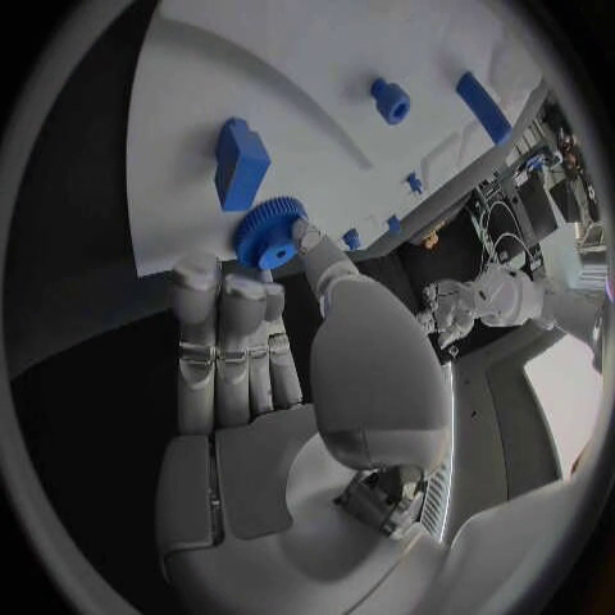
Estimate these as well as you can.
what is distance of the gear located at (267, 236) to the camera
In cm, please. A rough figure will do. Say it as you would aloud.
Eleven centimetres.
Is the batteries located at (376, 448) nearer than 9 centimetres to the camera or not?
Not visible.
